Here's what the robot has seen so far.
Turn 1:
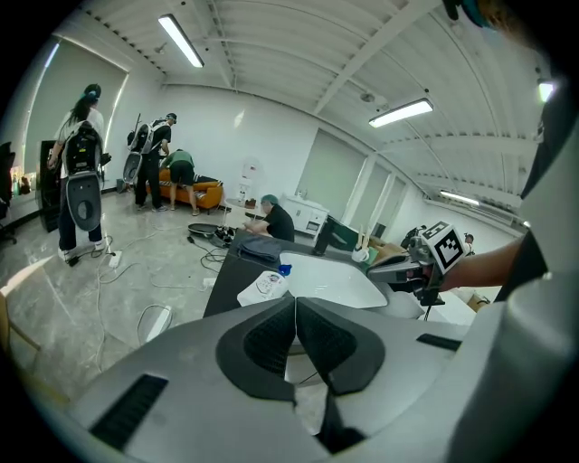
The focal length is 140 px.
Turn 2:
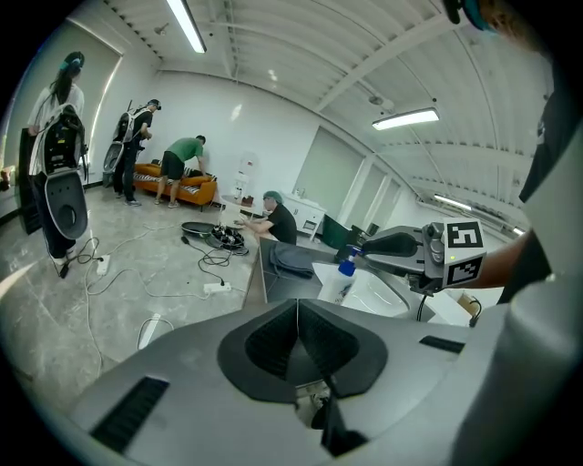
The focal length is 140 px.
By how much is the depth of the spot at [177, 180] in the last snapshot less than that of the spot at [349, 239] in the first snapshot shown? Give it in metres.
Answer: 1.04 m
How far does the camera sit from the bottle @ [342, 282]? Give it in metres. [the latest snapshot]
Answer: 0.22 m
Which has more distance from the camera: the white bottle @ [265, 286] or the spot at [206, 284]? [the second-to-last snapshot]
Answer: the spot at [206, 284]
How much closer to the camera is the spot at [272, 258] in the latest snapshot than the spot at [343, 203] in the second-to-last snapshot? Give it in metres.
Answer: 3.17 m
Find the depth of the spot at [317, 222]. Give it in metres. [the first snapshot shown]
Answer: 3.09 m
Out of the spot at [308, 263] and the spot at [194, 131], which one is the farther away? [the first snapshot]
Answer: the spot at [194, 131]
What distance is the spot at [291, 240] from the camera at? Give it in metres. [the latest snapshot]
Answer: 1.57 m
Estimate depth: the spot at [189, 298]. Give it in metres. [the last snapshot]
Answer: 0.84 m
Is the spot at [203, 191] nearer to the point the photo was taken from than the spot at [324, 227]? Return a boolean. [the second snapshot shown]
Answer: true
